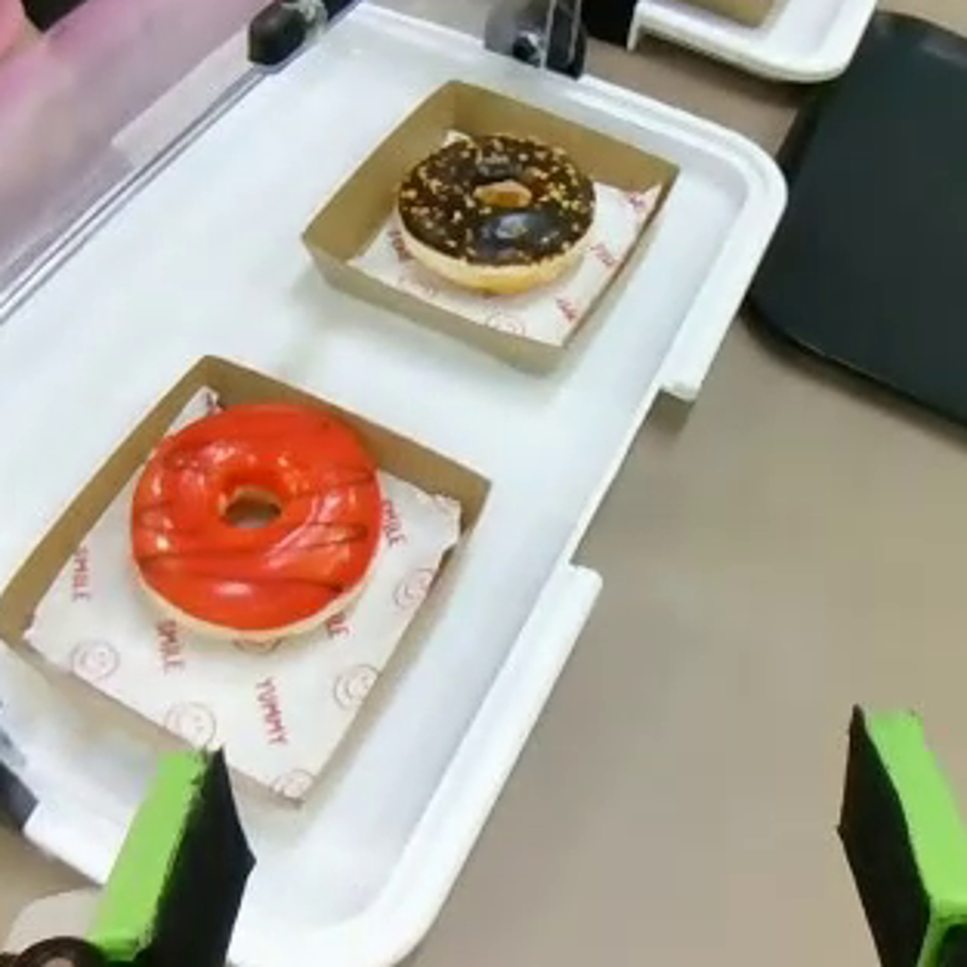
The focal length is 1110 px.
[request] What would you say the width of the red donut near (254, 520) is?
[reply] around 8.9 cm
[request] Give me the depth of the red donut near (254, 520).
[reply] around 40.2 cm
